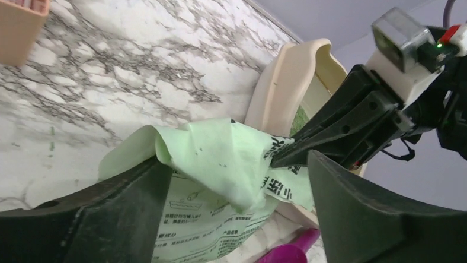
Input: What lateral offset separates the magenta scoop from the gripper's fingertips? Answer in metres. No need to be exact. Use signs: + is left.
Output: -0.08
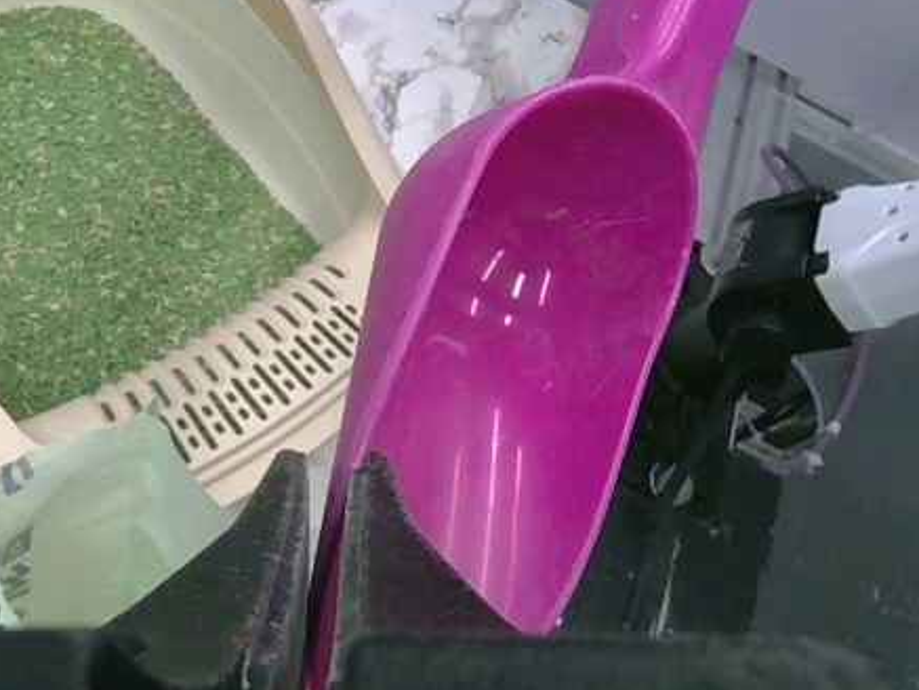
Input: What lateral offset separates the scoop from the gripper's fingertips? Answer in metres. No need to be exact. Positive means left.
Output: -0.04
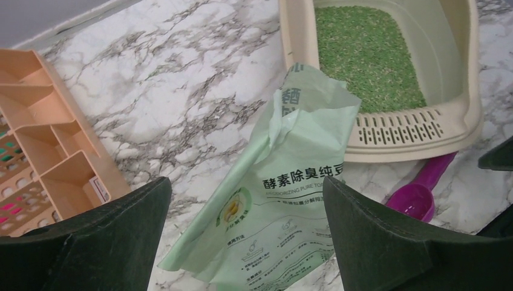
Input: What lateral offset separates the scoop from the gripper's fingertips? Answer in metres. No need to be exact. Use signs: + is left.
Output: -0.25
